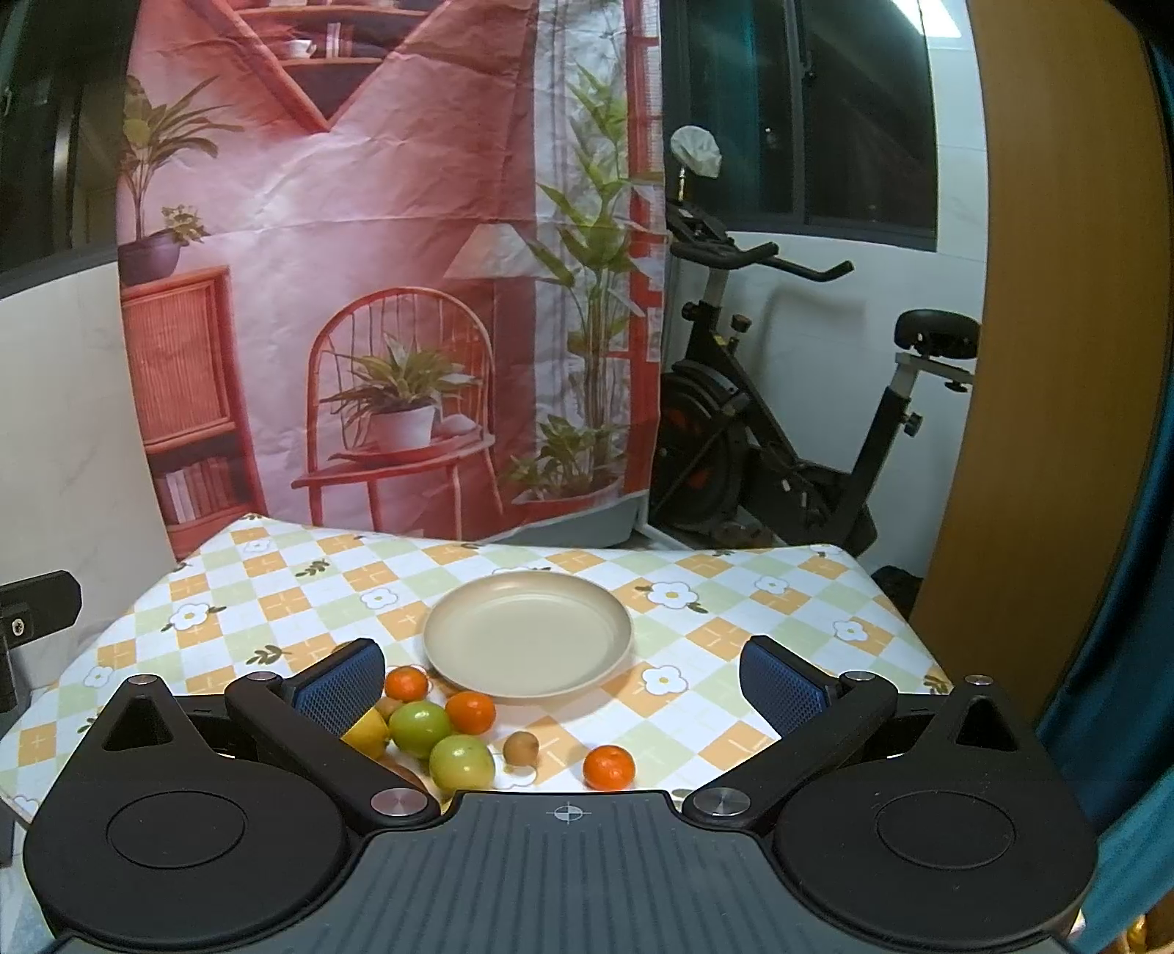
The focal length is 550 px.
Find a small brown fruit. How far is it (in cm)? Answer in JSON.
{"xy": [519, 750], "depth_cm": 37.5}
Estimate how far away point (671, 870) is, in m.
0.05
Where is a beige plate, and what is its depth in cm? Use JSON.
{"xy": [527, 634], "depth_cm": 52.8}
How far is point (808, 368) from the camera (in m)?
1.46
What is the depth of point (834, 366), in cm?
138.8
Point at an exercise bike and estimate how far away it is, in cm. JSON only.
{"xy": [727, 461], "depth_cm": 145.4}
